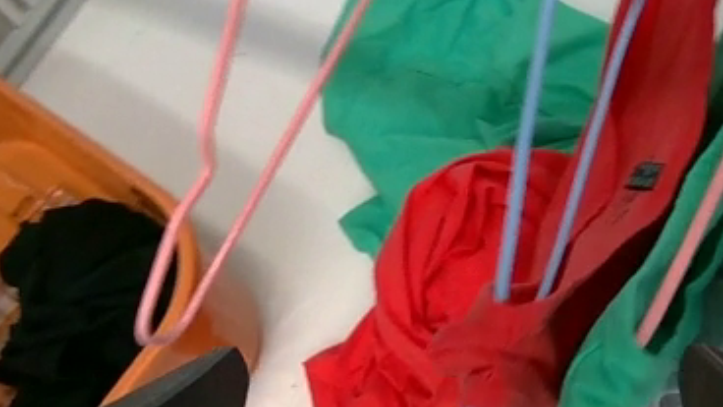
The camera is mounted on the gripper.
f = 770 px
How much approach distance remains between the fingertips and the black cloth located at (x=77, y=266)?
About 24.3 centimeters.

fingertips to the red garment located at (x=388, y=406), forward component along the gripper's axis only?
Roughly 20.0 centimeters.

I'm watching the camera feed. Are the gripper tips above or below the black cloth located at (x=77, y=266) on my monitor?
In the image, the gripper tips are below the black cloth located at (x=77, y=266).

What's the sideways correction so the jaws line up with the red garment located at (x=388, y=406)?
My estimate is 5.5 centimeters to the left.

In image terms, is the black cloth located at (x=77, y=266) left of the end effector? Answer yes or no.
Yes.

